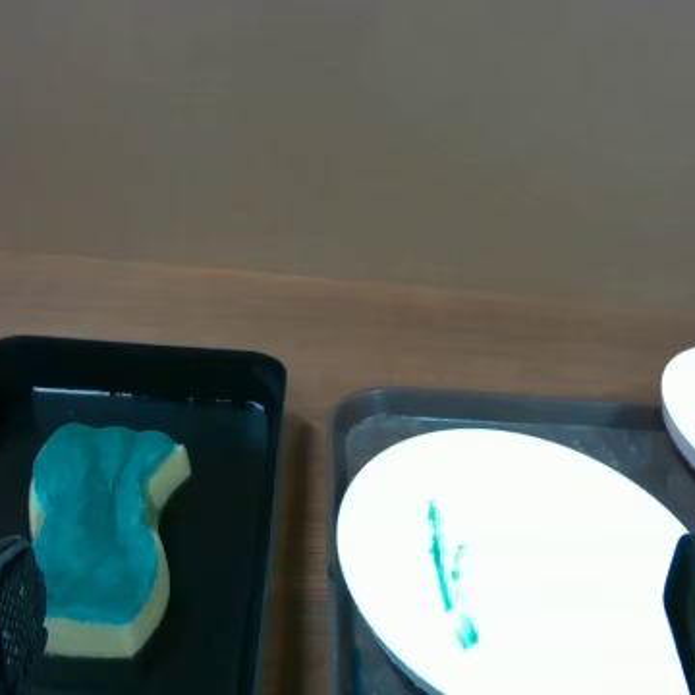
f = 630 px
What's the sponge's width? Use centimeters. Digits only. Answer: 6
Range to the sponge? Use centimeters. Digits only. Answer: 31
